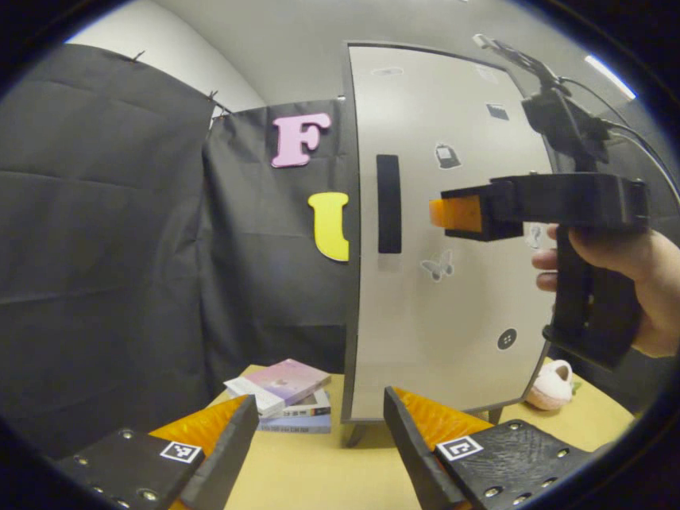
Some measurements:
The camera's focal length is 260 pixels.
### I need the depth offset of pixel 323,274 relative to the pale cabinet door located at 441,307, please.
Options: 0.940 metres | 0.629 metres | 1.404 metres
0.629 metres

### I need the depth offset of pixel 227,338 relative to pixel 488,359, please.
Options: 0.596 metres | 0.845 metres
0.596 metres

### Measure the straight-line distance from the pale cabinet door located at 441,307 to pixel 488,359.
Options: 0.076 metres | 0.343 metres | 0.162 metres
0.162 metres

